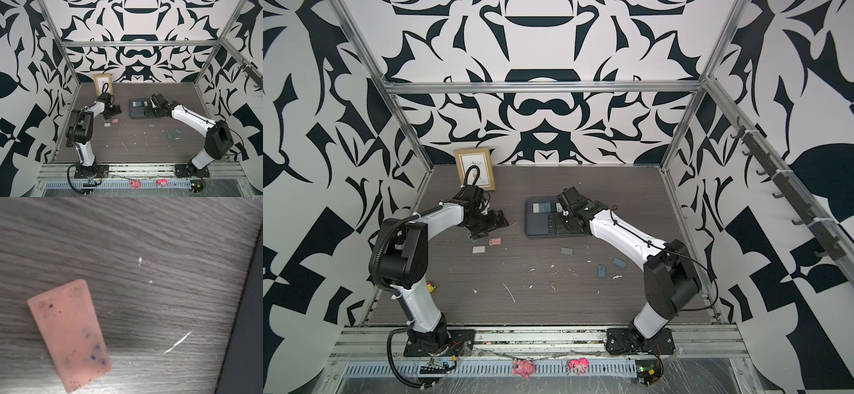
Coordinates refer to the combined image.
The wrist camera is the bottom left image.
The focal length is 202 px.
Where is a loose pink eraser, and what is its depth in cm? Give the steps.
Pixel: (69, 334)
Edge pixels: (54, 288), (94, 380)
Apparent size = sqrt((94 - 54)^2 + (380 - 288)^2) = 100 px
Physical size: about 4.5 cm
Depth = focal length * physical size / apparent size = 202 * 4.5 / 100 = 9.1 cm
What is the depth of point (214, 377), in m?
0.15
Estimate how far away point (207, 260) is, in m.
0.12
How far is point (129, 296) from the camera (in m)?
0.11
